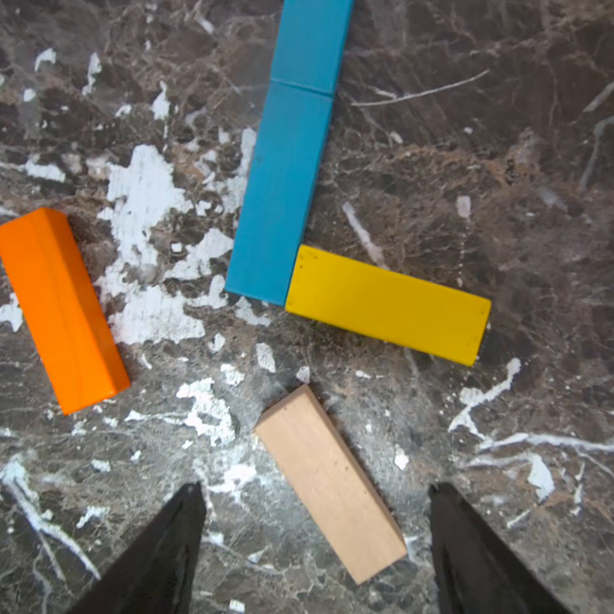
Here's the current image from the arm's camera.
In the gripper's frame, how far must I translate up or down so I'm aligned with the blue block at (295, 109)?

Up 3.7 in

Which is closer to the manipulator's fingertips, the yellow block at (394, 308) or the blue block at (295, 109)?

The yellow block

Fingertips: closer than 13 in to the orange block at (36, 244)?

Yes

